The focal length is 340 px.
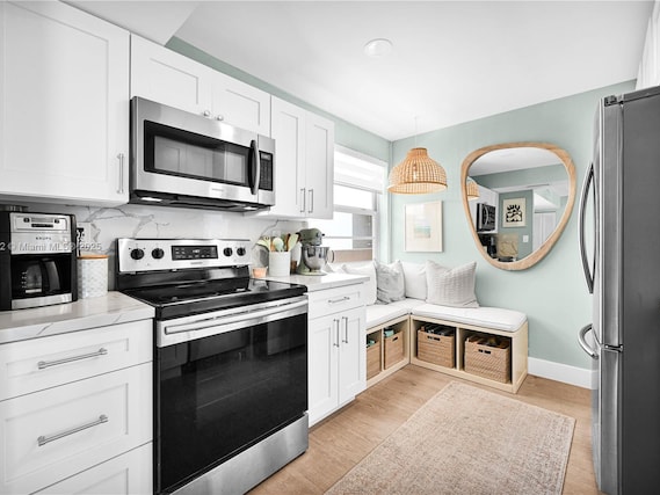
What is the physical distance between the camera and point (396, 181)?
9.66 feet

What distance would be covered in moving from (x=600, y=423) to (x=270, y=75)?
292cm

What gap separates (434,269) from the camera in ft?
11.4

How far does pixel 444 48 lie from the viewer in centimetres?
221

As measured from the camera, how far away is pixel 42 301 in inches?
50.2

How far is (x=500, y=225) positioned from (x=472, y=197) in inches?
15.6

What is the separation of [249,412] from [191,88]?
1.70 meters

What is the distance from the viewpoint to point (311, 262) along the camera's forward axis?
98.6 inches

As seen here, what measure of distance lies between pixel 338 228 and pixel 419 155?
1102 millimetres

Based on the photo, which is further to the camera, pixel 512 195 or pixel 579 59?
pixel 512 195

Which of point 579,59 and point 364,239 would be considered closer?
point 579,59

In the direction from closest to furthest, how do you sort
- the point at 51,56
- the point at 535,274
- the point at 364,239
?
the point at 51,56 → the point at 535,274 → the point at 364,239

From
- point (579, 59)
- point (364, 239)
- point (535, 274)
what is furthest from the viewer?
point (364, 239)

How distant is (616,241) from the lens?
1484 mm

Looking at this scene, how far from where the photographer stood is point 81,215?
169cm

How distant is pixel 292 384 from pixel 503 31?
7.97ft

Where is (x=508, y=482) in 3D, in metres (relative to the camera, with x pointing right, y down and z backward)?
(0.90, 1.19, -1.72)

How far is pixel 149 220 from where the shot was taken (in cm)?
195

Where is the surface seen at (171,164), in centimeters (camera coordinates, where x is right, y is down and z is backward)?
(-80, -42, -168)

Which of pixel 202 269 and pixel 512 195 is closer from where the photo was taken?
pixel 202 269

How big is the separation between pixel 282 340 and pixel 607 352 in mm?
1510

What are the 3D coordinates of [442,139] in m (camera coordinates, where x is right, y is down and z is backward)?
(1.23, -1.18, -3.70)

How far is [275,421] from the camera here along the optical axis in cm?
175
